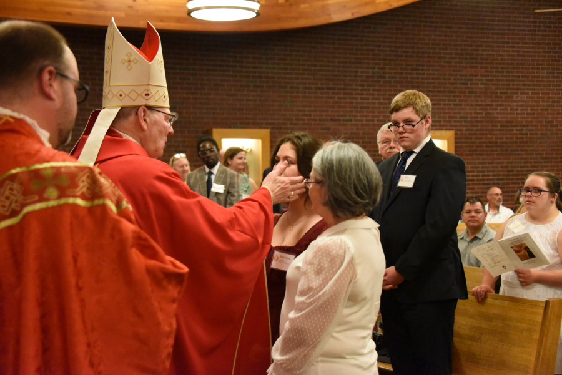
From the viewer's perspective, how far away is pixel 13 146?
1.06m

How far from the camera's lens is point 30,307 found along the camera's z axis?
103 cm

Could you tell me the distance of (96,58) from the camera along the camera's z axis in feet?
24.8

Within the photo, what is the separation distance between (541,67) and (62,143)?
10.1m

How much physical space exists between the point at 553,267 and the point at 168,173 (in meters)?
2.43

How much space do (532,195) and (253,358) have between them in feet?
7.16

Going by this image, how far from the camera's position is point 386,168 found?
2803mm

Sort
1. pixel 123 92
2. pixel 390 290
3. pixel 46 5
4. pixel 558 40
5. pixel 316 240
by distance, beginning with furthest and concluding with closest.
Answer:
1. pixel 558 40
2. pixel 46 5
3. pixel 390 290
4. pixel 123 92
5. pixel 316 240

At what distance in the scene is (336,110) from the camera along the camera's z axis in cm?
870

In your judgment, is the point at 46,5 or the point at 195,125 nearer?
the point at 46,5

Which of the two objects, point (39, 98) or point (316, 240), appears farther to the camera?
point (316, 240)

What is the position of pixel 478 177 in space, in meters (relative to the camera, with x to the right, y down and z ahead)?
(3.58, -0.18, 9.32)

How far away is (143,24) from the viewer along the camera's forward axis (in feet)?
23.3

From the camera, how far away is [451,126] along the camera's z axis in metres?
9.20

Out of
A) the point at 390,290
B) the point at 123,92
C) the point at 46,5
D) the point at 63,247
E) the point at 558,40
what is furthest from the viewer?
the point at 558,40

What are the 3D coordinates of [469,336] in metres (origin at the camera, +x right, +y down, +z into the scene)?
(0.98, 0.77, 2.66)

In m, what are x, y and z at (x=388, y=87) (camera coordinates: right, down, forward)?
(1.86, -1.74, 8.90)

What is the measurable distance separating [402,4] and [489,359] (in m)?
6.71

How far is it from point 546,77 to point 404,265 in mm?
8781

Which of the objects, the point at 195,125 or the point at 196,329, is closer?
the point at 196,329

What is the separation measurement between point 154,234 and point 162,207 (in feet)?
0.31

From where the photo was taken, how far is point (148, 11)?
7082 millimetres

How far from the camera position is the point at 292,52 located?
8.43 meters
